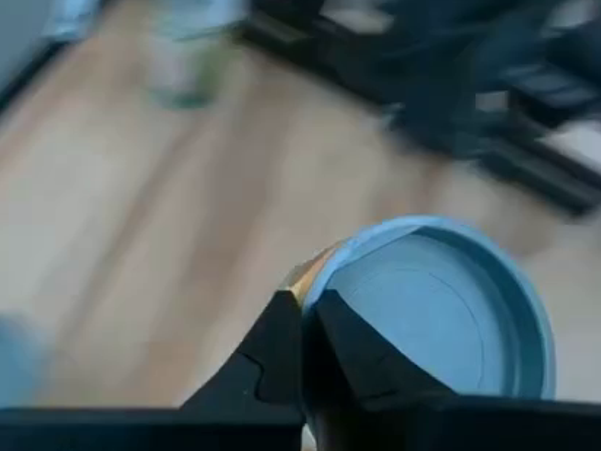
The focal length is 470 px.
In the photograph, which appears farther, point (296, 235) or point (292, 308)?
point (296, 235)

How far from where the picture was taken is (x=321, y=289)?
100 millimetres

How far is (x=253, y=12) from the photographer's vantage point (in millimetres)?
497

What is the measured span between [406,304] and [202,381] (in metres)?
0.251

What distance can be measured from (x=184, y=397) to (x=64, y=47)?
321mm

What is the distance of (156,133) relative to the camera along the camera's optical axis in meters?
0.405

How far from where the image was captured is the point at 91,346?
30.8cm

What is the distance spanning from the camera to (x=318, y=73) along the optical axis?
51.6 cm

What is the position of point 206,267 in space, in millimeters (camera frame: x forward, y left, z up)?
(368, 75, -33)

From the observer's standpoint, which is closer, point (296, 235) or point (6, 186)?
point (6, 186)

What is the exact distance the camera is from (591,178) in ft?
1.622

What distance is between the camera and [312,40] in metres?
0.507

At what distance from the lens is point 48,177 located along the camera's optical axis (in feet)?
1.141

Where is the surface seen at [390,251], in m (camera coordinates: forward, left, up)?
(0.116, -0.021, -0.006)

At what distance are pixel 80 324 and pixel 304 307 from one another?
269 mm

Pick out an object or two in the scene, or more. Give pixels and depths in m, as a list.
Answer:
- blue lid [428, 308]: 0.117 m

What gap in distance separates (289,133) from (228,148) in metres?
0.069

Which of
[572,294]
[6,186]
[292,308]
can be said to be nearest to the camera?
[292,308]
